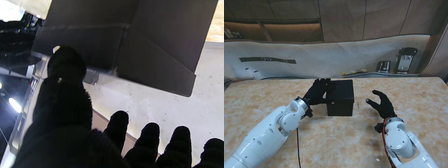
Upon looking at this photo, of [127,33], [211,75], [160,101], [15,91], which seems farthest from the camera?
[15,91]

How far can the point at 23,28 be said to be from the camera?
31.2cm

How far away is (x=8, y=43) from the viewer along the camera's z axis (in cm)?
29.0

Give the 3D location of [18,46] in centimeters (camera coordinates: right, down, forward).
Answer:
(-17.0, -6.9, 29.4)

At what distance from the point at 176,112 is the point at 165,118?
0.036m

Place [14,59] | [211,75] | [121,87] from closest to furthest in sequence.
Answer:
1. [14,59]
2. [211,75]
3. [121,87]

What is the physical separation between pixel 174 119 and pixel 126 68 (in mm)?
332

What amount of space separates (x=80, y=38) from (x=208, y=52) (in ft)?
1.212

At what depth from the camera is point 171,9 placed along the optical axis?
11.2 cm

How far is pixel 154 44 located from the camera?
10.7cm

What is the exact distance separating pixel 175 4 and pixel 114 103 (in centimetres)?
45.5

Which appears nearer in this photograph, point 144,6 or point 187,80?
point 144,6

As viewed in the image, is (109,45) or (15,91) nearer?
(109,45)

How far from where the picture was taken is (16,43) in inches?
11.63

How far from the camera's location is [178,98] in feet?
1.256

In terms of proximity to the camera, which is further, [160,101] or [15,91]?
[15,91]

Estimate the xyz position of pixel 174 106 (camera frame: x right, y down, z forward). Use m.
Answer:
(0.164, 0.058, 0.384)

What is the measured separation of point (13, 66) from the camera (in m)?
0.279

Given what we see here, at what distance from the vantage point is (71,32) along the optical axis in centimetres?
13.0

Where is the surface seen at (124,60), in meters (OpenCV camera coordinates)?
(0.008, -0.014, 0.092)

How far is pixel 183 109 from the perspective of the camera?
36.5 cm

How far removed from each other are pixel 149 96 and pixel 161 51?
0.349 m

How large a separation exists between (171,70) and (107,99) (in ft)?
1.528
